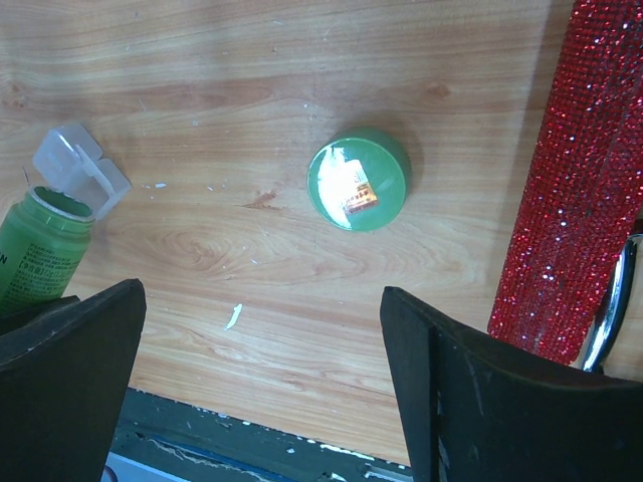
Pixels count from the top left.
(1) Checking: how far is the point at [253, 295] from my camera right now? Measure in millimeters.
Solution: 291 mm
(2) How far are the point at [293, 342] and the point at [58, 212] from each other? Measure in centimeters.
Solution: 17.1 cm
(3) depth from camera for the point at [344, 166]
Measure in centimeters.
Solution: 20.7 cm
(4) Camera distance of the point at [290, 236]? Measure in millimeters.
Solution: 259 mm
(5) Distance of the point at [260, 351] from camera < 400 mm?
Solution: Yes
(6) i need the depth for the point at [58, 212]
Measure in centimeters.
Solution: 23.5 cm
